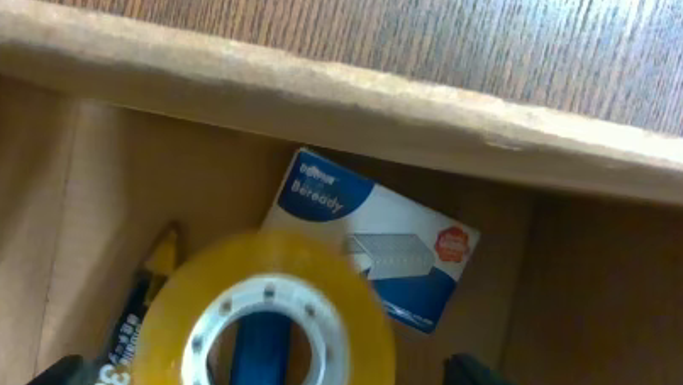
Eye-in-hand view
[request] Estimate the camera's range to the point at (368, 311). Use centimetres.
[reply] 12.1 cm.
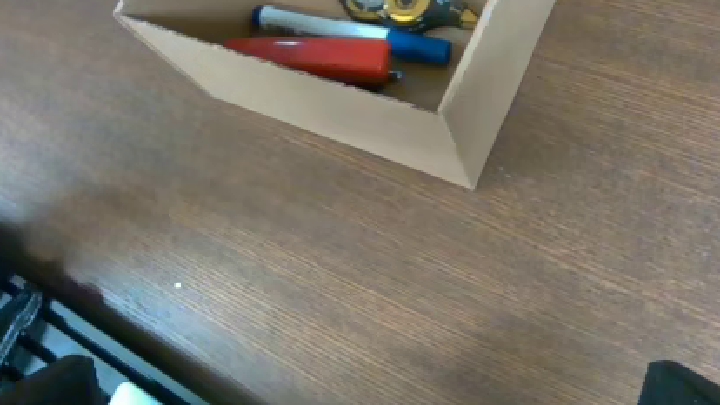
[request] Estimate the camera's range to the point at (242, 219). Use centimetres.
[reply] 35.2 cm.
